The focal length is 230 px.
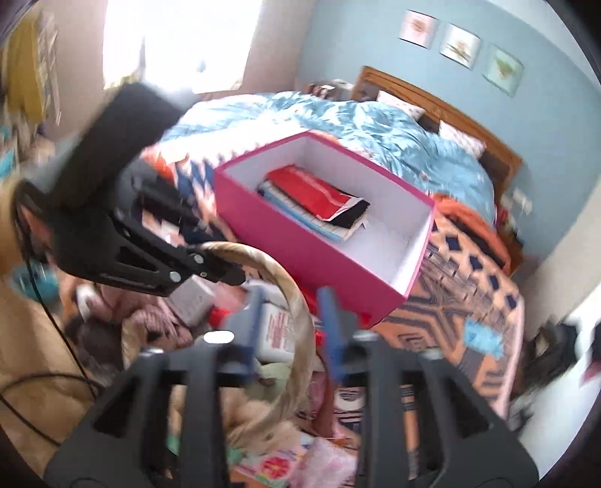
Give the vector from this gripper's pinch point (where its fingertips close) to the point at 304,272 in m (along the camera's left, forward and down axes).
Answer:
(-0.015, 0.156, 0.009)

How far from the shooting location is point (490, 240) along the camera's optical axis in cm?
59.7

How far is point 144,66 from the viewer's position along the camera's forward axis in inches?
55.85

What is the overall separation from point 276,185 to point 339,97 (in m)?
2.361

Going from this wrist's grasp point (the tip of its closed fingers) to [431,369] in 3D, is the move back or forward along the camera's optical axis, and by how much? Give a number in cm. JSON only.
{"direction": "back", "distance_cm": 7.1}

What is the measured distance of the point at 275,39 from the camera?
1910 mm

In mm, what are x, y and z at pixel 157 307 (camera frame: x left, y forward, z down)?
(120, 176, 65)

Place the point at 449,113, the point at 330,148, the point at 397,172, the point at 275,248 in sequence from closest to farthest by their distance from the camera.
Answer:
the point at 275,248
the point at 330,148
the point at 397,172
the point at 449,113

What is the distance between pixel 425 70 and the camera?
145.7cm

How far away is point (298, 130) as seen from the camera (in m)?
0.716

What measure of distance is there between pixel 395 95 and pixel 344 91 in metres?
0.627

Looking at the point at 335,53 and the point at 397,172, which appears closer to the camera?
the point at 397,172

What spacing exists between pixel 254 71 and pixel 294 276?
2658 mm

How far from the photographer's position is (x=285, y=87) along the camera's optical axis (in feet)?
8.280

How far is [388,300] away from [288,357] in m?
0.121

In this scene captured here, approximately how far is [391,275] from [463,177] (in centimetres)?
131.1

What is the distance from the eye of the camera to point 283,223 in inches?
10.32

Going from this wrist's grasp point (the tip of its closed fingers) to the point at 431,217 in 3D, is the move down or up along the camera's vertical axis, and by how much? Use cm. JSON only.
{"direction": "up", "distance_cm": 6.5}

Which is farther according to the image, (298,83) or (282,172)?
(298,83)

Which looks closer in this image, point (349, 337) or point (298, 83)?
point (349, 337)

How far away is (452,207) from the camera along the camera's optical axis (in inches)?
29.08

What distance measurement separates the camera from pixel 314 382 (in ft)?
0.716

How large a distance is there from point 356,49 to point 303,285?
263.7 cm

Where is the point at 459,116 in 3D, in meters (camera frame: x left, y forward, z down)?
(-1.451, 1.399, -1.026)

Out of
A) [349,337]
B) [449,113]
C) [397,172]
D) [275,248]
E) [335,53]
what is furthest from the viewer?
[335,53]

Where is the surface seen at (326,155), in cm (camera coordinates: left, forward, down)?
(-7.1, 44.4, -16.1)

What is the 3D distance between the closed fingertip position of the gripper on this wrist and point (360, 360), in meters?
0.063
